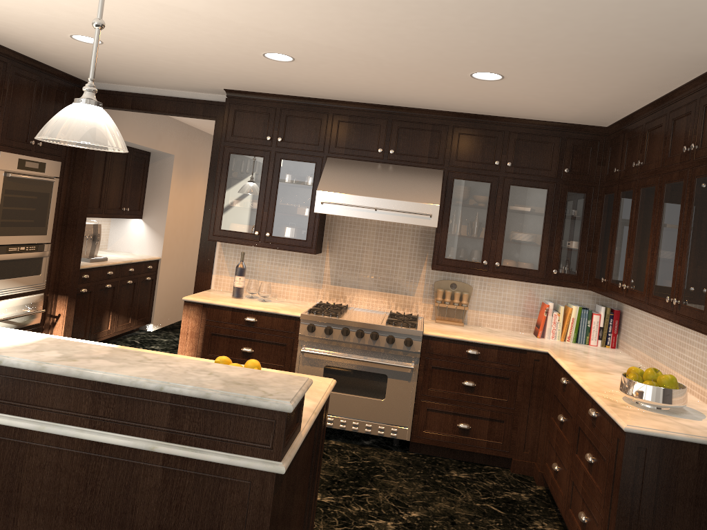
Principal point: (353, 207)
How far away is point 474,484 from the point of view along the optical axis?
13.4ft

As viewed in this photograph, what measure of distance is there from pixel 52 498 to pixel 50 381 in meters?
0.37

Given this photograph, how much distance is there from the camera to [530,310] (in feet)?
16.3

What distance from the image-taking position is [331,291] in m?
5.17

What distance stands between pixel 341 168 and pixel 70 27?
6.95ft

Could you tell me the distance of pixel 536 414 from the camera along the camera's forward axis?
435 cm

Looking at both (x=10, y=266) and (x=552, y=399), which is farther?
(x=10, y=266)

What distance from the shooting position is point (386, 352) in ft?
14.6

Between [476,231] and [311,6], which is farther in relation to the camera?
[476,231]

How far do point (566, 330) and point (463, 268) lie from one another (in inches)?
36.7

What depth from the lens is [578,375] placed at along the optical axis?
11.8 ft

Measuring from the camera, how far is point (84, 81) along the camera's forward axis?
544 cm

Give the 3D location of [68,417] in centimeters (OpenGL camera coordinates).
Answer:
(-90, -66, -192)

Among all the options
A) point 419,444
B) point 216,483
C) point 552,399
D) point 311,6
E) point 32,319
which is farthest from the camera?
point 32,319

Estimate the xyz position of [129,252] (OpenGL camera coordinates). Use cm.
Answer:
(-274, -56, -746)

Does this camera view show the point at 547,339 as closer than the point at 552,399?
No

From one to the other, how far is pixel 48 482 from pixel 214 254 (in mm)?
3397

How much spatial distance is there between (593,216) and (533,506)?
211 cm

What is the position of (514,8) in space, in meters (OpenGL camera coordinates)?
(0.66, 0.81, -2.48)

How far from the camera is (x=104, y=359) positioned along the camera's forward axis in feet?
6.69

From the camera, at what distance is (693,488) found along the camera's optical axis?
2.65 metres

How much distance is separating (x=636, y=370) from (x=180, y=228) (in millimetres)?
6049

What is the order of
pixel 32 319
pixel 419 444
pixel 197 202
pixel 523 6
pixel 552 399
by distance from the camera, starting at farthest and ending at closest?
pixel 197 202, pixel 32 319, pixel 419 444, pixel 552 399, pixel 523 6
